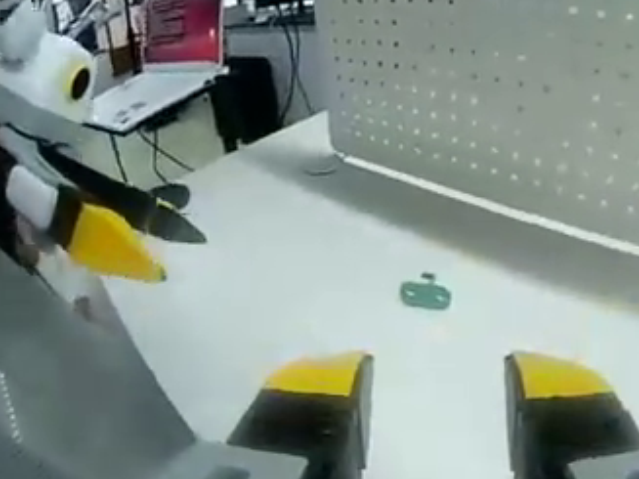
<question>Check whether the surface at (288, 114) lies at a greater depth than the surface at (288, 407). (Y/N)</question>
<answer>Y</answer>
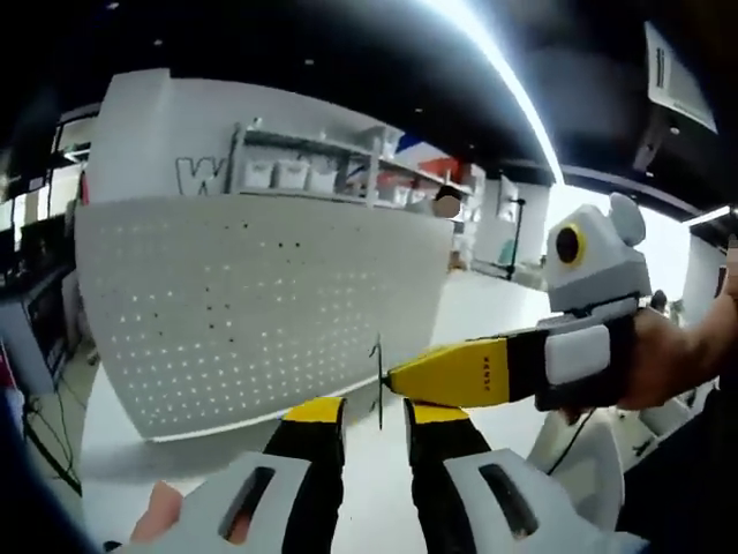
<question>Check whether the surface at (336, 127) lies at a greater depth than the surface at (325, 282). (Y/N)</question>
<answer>Y</answer>
